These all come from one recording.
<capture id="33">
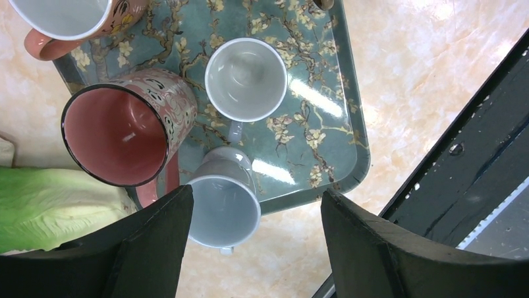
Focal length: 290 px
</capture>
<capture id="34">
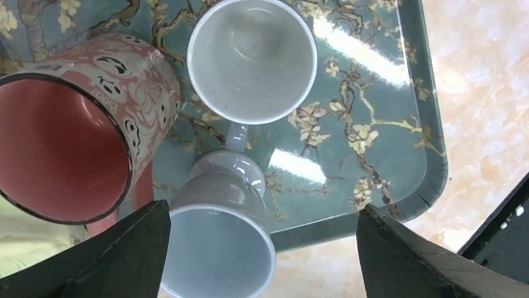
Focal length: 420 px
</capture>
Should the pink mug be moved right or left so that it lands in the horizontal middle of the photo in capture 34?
right
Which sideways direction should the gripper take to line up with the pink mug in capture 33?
left
